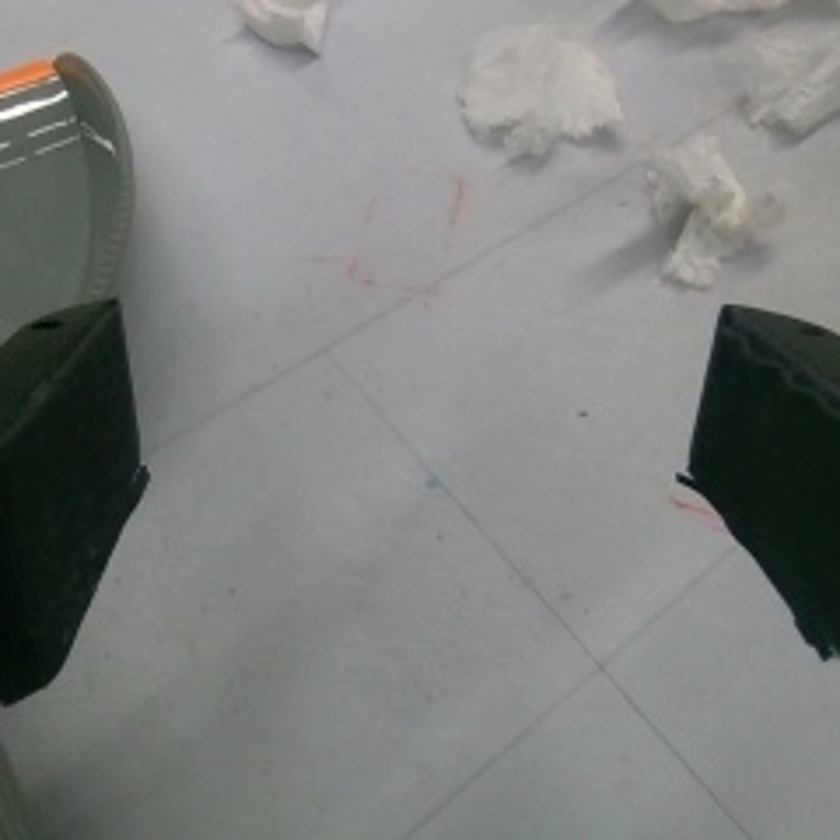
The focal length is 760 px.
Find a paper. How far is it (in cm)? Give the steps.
Location: (537, 96)
Endpoints: (463, 112), (599, 66)
Apparent span = √((599 - 463)² + (112 - 66)²) = 144 px
Actual span ≈ 4.6 cm
Depth = focal length × actual span / apparent span = 760 × 4.6 / 144 = 24.3 cm
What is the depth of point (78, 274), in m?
0.191
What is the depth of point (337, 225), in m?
0.205
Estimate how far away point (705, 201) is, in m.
0.194
